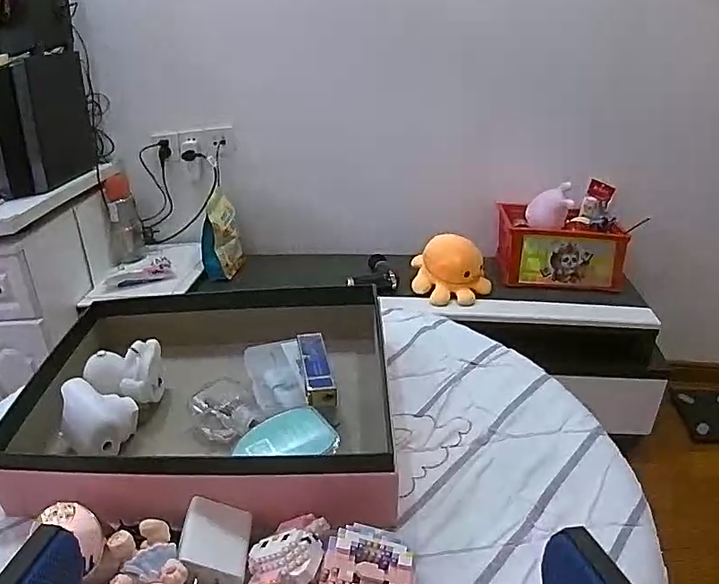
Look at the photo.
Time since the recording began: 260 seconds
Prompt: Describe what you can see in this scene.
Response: A large open box with a few objects inside sits on a round surface covered with a white cloth with grey stripes, with small toys and other items in front of it. Behind it is a low cabinet holding an orange octopus plush and a red container of items. To the left are a white cabinet and wall sockets with black cables plugged in.

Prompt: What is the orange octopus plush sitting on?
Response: It is sitting on the low cabinet against the wall.

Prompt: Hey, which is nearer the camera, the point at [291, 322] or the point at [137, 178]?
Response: the point at [291, 322]

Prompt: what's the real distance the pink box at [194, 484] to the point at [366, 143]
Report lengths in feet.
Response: ~4.3 feet

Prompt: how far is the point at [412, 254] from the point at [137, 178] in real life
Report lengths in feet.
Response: ~2.8 feet

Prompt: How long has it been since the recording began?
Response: It has been 260 seconds since the recording began.

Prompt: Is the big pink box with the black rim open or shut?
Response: Open at the top

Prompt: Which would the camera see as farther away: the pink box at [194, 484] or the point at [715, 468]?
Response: the point at [715, 468]

